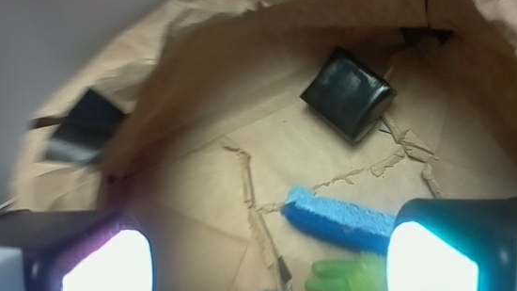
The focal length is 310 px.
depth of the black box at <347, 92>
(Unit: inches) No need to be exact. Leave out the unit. 8
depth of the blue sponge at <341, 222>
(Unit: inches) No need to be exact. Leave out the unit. 6
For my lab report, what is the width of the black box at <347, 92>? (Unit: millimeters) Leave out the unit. 48
